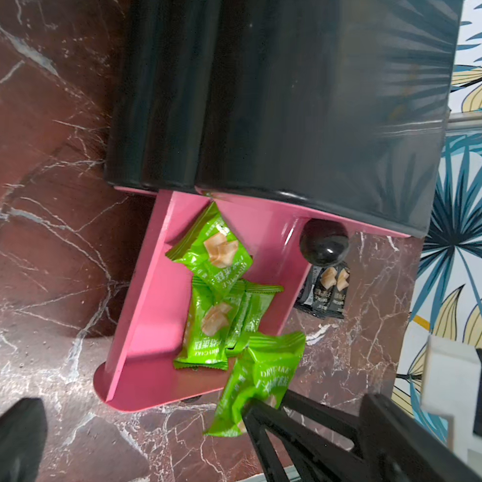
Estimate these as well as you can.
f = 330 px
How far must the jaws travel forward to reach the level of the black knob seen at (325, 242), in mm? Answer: 114
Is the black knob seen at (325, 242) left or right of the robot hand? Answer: right
